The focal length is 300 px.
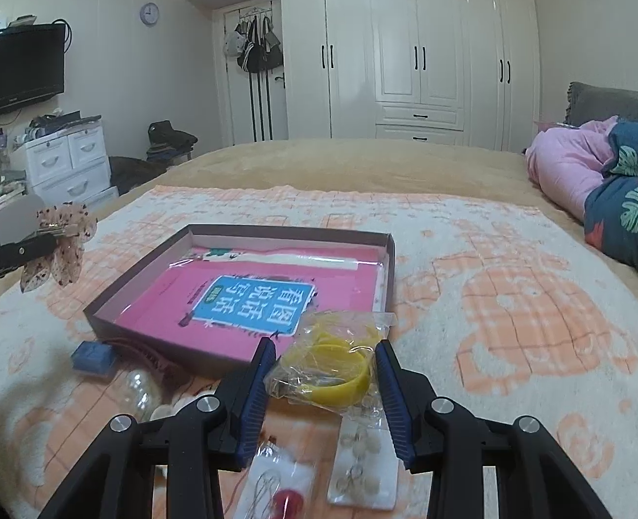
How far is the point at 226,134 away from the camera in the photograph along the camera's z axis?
10.610 feet

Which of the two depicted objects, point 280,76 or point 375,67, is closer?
point 375,67

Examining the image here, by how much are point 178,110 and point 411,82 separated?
7.007 ft

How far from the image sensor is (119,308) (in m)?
0.297

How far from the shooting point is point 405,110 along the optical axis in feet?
7.577

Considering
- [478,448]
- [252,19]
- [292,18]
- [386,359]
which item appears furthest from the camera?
[252,19]

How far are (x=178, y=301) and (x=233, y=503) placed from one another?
24.2 cm

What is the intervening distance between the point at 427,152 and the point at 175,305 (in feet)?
3.970

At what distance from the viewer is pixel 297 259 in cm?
38.8

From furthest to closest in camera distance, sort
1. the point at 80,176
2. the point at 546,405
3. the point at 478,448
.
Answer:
the point at 80,176
the point at 546,405
the point at 478,448

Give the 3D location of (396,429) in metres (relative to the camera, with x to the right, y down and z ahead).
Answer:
(0.022, 0.049, 0.075)

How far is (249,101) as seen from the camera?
301.2 cm

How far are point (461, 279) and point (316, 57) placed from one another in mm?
2622

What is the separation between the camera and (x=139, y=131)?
1965mm

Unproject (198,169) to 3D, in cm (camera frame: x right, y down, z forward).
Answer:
(-44.4, -33.2, 101.5)

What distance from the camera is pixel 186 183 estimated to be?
82.9 centimetres

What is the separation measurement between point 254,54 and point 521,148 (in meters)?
2.853

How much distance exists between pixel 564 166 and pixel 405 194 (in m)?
0.455

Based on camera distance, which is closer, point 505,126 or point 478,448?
point 478,448

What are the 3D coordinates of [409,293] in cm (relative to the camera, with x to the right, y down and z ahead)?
(9.7, 3.6, 31.3)

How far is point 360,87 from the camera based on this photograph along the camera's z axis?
229.6 cm

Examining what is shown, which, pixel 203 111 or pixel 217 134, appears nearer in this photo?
pixel 203 111

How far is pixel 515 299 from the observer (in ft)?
0.940
